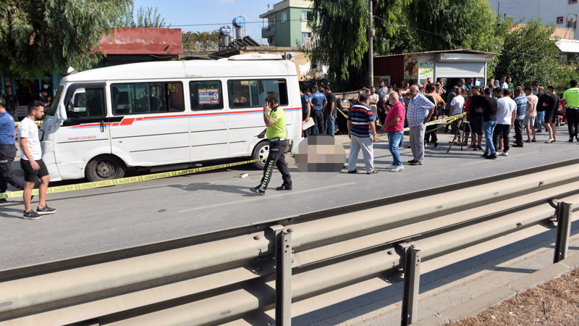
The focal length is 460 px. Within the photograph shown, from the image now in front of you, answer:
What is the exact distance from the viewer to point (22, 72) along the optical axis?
16531 mm

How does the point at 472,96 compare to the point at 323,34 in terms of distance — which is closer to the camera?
the point at 472,96

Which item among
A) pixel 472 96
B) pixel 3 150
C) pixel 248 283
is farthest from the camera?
pixel 472 96

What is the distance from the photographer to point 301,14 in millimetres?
56281

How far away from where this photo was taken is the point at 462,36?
96.5ft

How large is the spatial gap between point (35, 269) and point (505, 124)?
41.4 ft

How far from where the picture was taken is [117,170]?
9.92 m

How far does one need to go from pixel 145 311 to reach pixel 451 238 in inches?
95.9

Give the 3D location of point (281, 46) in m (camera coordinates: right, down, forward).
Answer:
(-0.96, -14.70, 58.16)

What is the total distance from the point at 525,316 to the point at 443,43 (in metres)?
28.1

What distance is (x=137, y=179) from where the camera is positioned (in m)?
8.62

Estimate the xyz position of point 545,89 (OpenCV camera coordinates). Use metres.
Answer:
(16.81, -4.83, 30.39)

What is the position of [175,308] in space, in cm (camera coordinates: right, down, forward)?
(-62, 80, 252)

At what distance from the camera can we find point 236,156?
10984 millimetres

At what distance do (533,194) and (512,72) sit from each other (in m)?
31.7

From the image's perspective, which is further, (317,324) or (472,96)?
(472,96)

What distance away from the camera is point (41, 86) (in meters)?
22.2

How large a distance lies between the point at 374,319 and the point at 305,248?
4.17ft

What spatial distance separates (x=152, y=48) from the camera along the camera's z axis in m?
22.2

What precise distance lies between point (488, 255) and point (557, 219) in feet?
3.40

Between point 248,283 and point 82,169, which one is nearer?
point 248,283

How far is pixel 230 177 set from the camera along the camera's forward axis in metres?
10.7

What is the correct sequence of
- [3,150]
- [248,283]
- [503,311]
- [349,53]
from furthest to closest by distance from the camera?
[349,53], [3,150], [503,311], [248,283]
